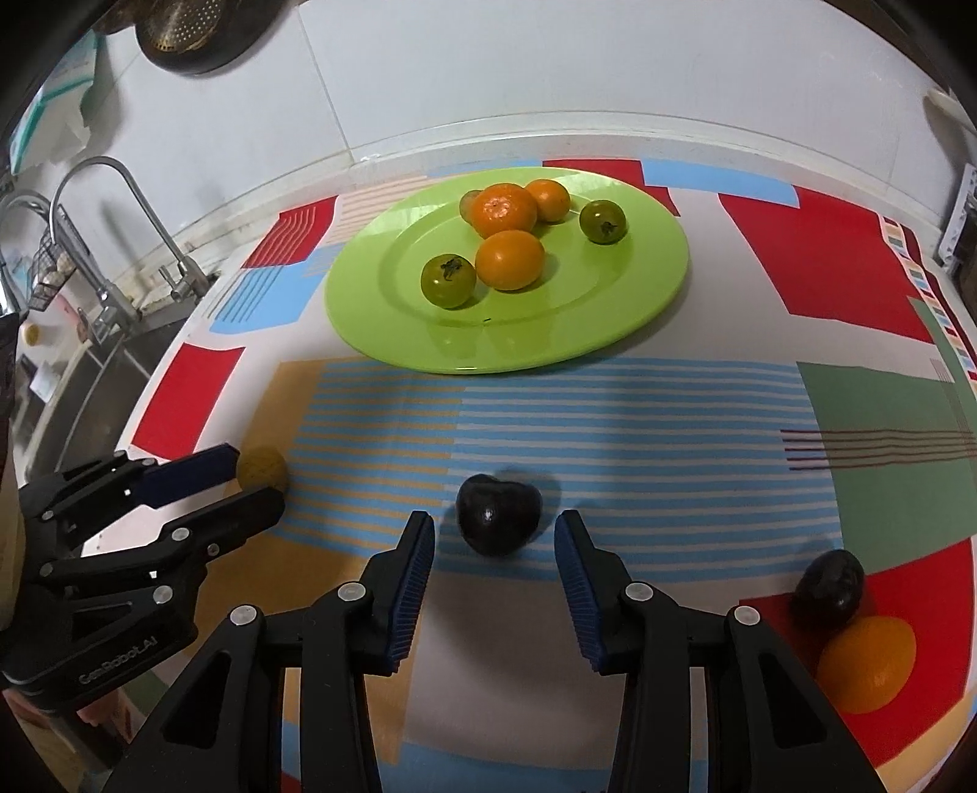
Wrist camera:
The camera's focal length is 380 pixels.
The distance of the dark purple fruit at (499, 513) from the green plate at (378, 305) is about 140 millimeters.
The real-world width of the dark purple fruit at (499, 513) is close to 27 millimeters.
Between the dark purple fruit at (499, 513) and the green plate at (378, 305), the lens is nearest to the dark purple fruit.
